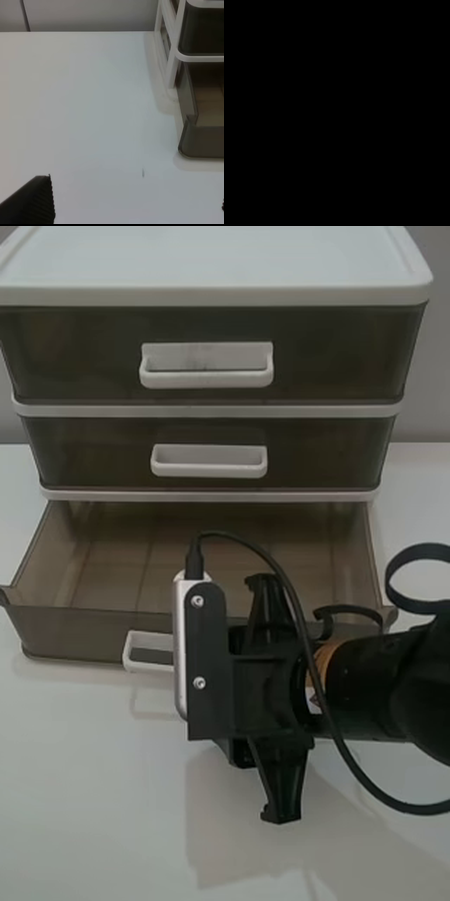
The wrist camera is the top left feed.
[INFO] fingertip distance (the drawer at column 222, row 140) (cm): 26.6
